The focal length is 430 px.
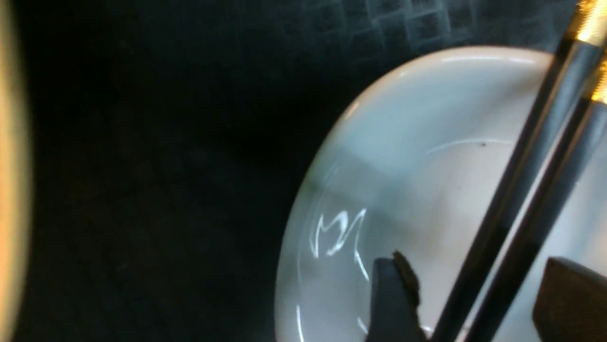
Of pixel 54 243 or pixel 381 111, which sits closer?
pixel 381 111

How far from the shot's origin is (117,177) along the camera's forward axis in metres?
0.151

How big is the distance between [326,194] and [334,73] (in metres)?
0.040

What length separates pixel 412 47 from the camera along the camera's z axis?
13.7cm

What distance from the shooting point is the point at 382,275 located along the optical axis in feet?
0.328

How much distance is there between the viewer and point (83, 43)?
0.456 ft

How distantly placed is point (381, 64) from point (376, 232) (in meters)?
0.056

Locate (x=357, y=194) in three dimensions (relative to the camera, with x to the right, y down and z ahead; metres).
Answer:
(0.015, 0.005, 0.140)

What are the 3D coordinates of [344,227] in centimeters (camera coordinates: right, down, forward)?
(1.1, 1.6, 14.3)

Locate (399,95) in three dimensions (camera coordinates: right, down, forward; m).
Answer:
(0.025, -0.024, 0.123)

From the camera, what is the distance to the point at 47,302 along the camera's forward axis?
0.547ft

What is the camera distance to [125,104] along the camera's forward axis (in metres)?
0.144

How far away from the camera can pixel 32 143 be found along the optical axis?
0.149m

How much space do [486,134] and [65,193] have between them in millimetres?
145

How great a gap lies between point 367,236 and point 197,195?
0.062m

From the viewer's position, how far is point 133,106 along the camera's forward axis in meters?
0.144

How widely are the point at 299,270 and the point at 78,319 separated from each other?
95mm

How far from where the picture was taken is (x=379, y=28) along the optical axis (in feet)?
0.444

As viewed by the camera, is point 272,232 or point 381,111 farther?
point 272,232

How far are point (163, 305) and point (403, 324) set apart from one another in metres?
0.111
